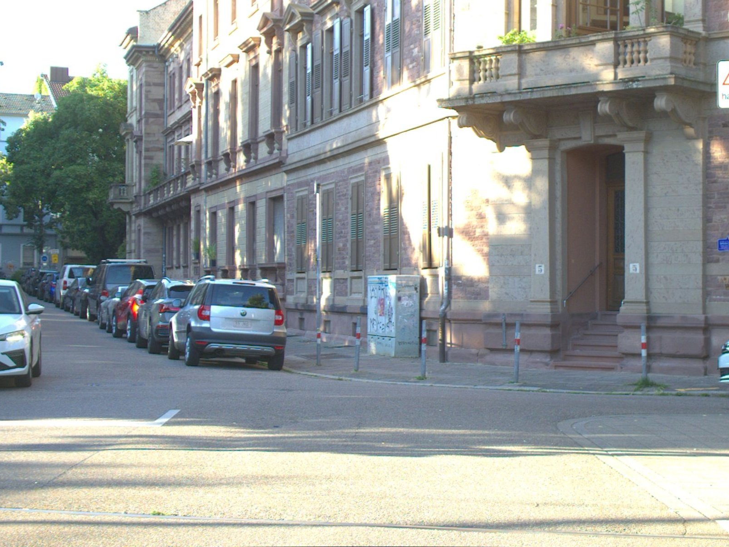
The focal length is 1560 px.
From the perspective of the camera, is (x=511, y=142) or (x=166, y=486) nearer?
(x=166, y=486)

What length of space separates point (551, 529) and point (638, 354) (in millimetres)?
17043

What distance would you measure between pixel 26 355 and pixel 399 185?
14.2m

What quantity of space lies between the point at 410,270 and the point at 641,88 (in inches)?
346

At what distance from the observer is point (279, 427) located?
15882 millimetres

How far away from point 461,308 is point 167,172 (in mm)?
48400

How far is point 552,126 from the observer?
2730 centimetres

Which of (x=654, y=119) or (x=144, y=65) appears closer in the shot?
(x=654, y=119)

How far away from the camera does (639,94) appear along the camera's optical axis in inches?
984

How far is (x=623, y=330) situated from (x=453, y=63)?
6.15 m

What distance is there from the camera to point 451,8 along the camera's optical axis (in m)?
30.2

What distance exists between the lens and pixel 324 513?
1003cm

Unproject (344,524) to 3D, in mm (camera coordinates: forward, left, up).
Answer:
(9660, 122, -1542)

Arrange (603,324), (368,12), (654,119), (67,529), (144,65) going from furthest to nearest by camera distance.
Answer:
1. (144,65)
2. (368,12)
3. (603,324)
4. (654,119)
5. (67,529)

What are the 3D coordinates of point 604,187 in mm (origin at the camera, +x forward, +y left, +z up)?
(28249, -4336, 1541)

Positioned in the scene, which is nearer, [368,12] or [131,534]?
[131,534]

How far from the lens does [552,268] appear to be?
90.1 ft

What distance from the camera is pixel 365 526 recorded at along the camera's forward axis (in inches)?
382

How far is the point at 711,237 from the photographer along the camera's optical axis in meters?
25.4

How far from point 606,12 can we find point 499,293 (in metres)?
7.71

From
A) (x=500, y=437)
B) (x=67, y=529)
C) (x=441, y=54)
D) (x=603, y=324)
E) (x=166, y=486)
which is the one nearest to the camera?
(x=67, y=529)

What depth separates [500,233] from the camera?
28392 mm

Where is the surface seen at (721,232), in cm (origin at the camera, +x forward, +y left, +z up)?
(2535, -580, 67)
